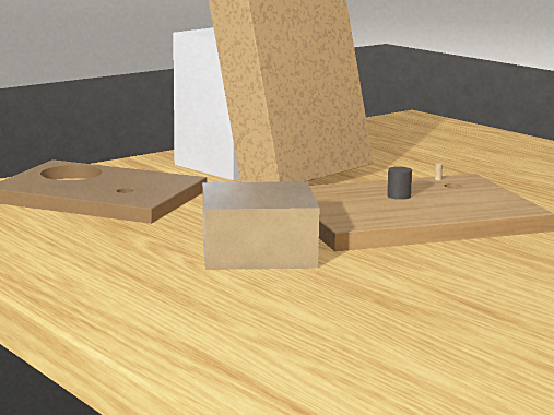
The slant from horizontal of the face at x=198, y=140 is 90°.
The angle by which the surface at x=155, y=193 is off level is 0°.
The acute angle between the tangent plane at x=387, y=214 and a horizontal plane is 0°.
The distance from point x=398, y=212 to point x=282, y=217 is 103 mm.
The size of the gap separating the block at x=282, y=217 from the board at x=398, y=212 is 6 mm.
